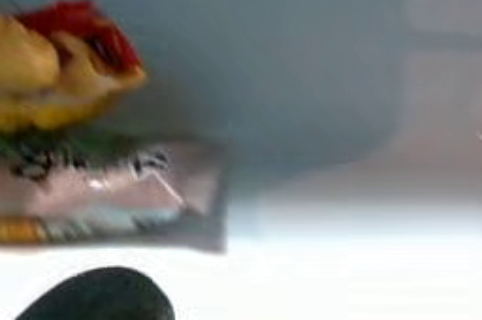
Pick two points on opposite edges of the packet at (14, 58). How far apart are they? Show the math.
True size: about 4.8 cm
Opposite edges: (14, 13), (16, 131)
Size in pixels = sqrt((16 - 14)^2 + (131 - 13)^2) = 118 px
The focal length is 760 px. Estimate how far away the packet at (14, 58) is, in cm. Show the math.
Distance = focal length * true size / size in pixels = 760 * 4.8 / 118 = 30.9 cm
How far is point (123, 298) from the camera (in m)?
0.088
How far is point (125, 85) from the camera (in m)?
0.329
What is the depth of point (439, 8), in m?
0.427
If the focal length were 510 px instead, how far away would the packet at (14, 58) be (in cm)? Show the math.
Distance = focal length * true size / size in pixels = 510 * 4.8 / 118 = 20.7 cm
